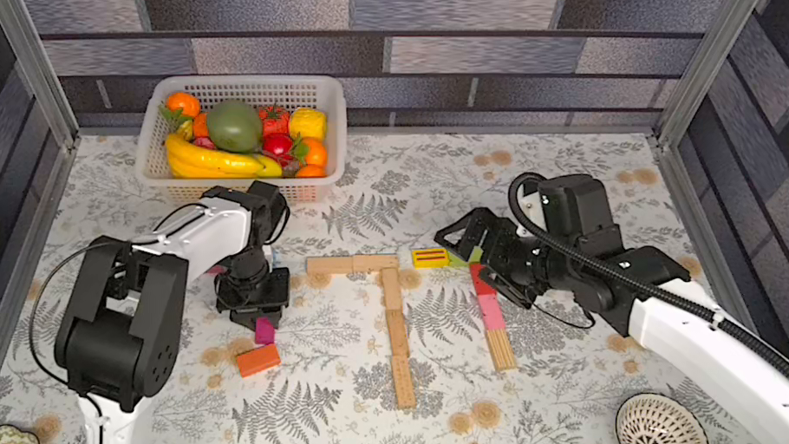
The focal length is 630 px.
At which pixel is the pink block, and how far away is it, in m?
(490, 306), 0.985 m
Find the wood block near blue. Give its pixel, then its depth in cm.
(391, 279), 101.7 cm
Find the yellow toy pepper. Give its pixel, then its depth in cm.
(311, 123), 116.0 cm
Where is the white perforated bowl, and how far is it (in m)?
(660, 434), 0.849 m
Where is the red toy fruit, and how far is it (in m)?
(278, 122), 1.168 m
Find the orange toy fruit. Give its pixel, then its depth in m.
(186, 102), 1.150 m
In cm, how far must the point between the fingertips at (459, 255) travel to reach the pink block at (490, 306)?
19.6
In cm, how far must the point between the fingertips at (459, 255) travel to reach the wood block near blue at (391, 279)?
20.6
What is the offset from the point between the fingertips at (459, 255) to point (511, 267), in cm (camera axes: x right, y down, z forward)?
4.0, 0.3, -10.3
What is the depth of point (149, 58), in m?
1.14
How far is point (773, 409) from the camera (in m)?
0.47
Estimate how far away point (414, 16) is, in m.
1.09
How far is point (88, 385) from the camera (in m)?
0.57
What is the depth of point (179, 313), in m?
0.57
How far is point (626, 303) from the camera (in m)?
0.57
